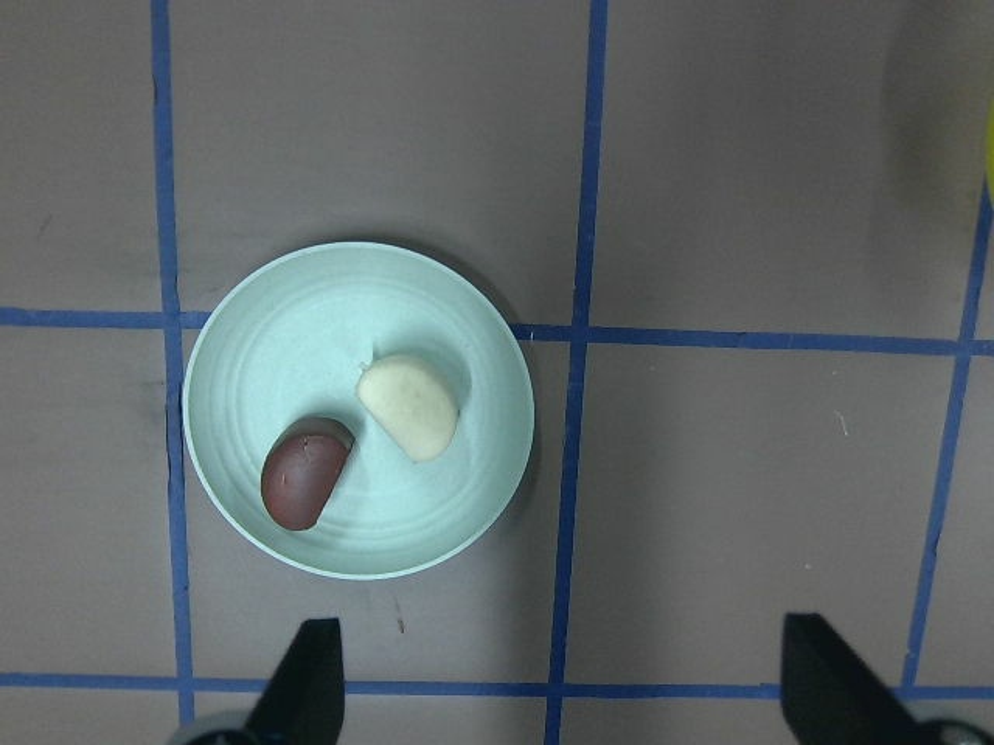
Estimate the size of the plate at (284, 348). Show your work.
Real span ≈ 20.0 cm
Edges: (184, 410), (533, 410)
Span in the image = 533 - 184 = 349 px
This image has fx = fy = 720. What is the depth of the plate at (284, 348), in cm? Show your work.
Distance = focal length × real span / span in the image = 720 × 20.0 / 349 = 41.3 cm
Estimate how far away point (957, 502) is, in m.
0.466
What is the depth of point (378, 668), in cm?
47.2
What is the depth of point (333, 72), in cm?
40.3
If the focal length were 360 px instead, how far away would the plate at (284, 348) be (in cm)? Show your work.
Distance = focal length × real span / span in the image = 360 × 20.0 / 349 = 20.6 cm
